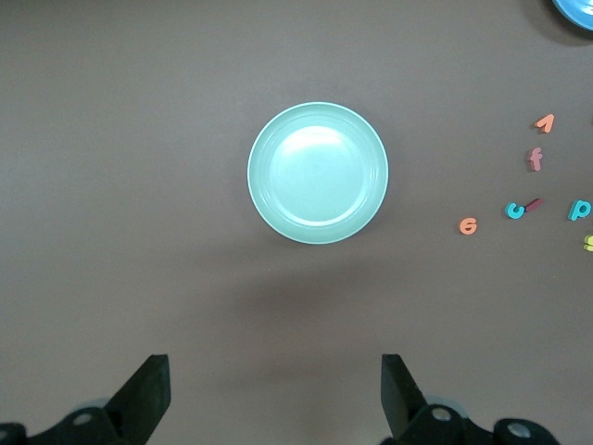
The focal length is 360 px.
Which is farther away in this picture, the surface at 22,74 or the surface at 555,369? The surface at 555,369 lies farther out.
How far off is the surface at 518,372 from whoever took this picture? Depth: 58.9 cm.
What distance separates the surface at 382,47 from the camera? The surface at 382,47 sits about 49.5 cm away.
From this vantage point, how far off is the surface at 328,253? Looks like 54.6 cm.
